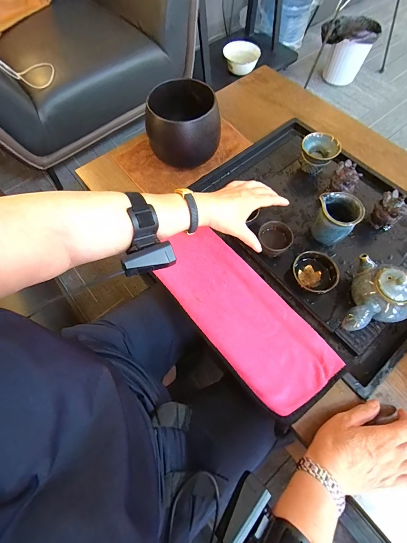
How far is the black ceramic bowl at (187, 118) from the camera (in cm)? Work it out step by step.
Opposite edges: (182, 78), (182, 169)
Real span ≈ 18.2 cm
Span in pixels = 169 - 78 = 91 px
Focal length ≈ 260 px
Distance = focal length · real span / span in pixels = 260 · 18.2 / 91 = 52.0 cm
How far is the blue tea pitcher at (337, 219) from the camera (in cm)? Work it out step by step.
Opposite edges: (313, 218), (363, 218)
Real span ≈ 9.0 cm
Span in pixels = 363 - 313 = 50 px
Distance = focal length · real span / span in pixels = 260 · 9.0 / 50 = 46.8 cm
